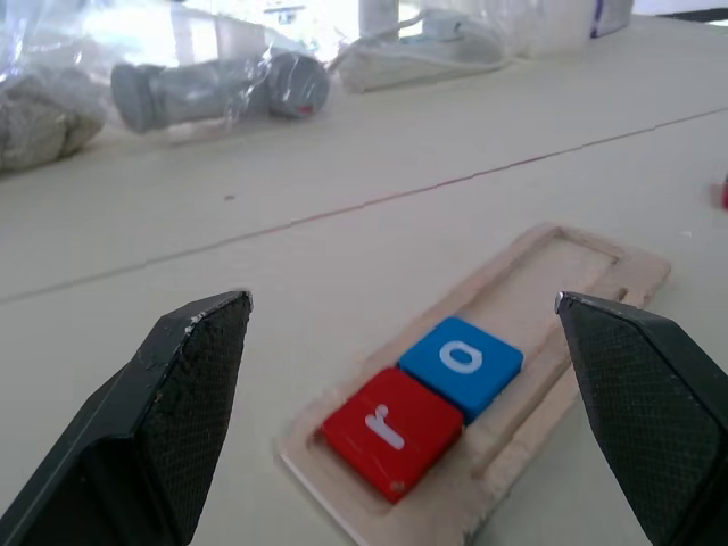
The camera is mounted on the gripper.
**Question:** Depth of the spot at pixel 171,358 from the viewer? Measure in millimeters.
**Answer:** 66 millimeters

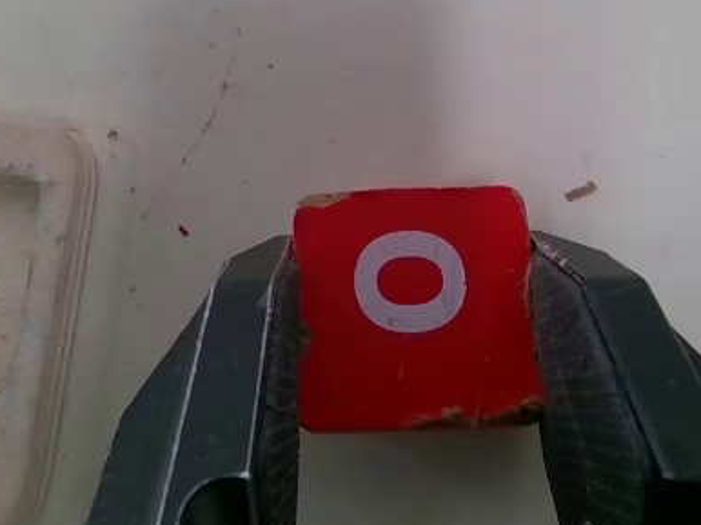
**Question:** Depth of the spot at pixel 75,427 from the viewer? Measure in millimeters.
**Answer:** 102 millimeters

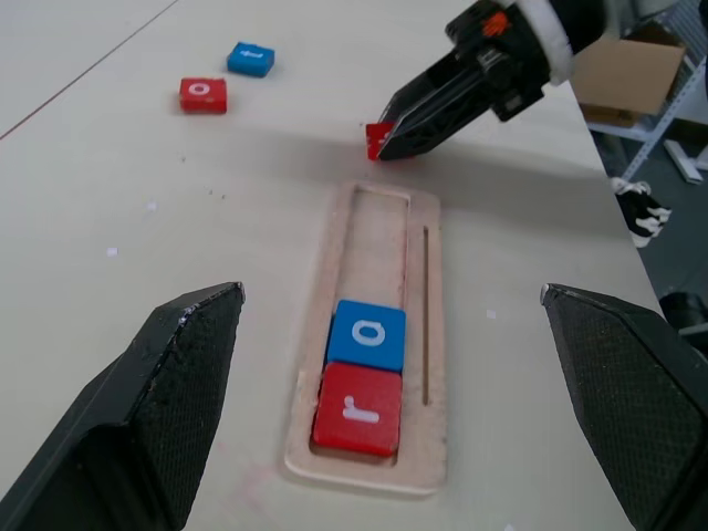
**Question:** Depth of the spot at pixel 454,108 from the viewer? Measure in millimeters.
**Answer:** 251 millimeters

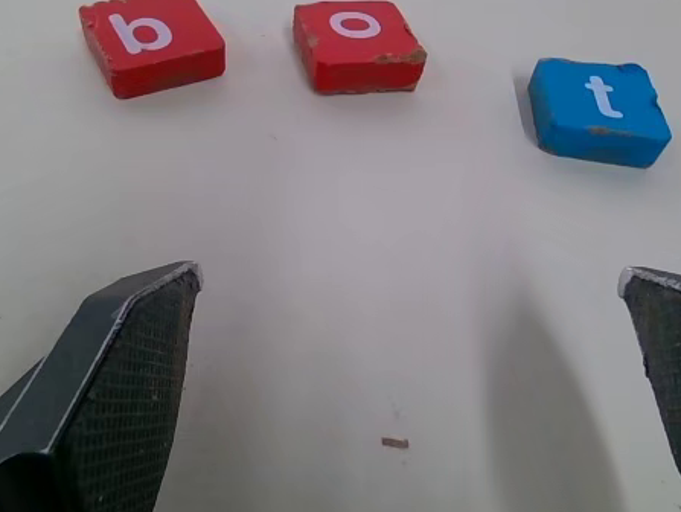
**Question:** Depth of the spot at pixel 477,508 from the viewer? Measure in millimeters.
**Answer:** 104 millimeters

